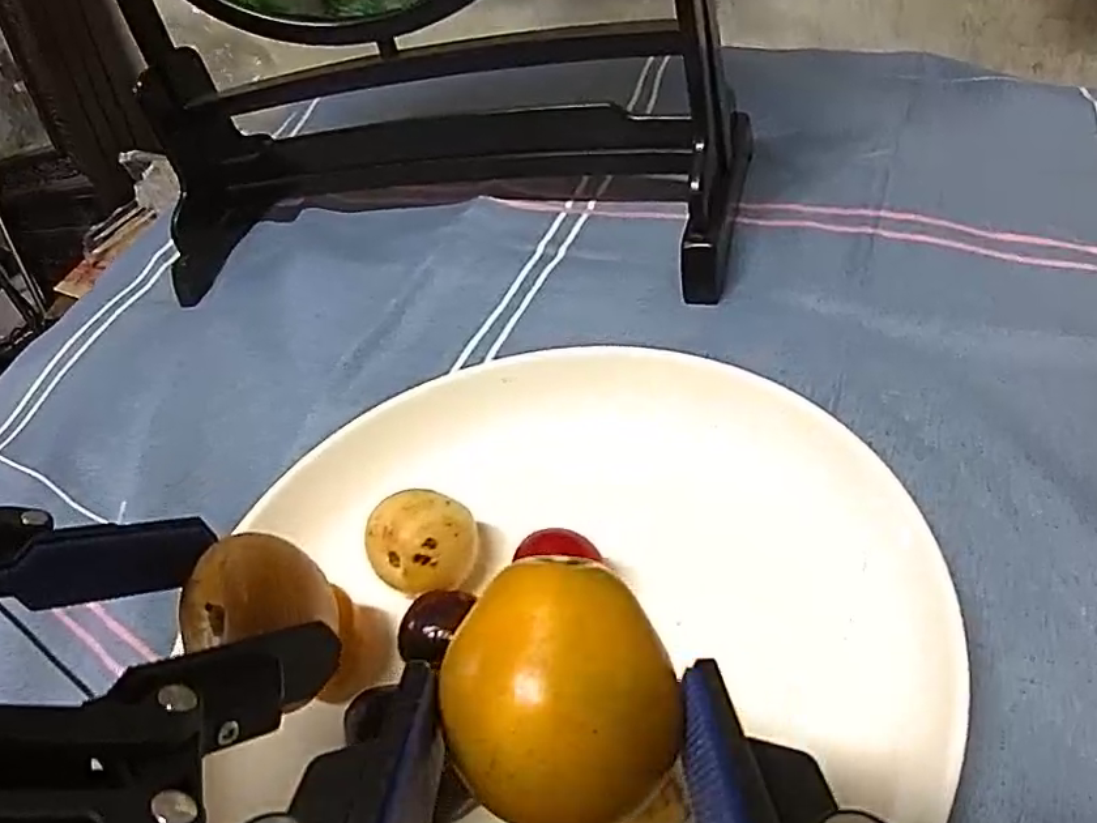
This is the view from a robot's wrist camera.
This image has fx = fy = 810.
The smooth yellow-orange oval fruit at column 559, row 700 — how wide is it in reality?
0.034 metres
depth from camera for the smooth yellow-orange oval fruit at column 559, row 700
0.102 metres
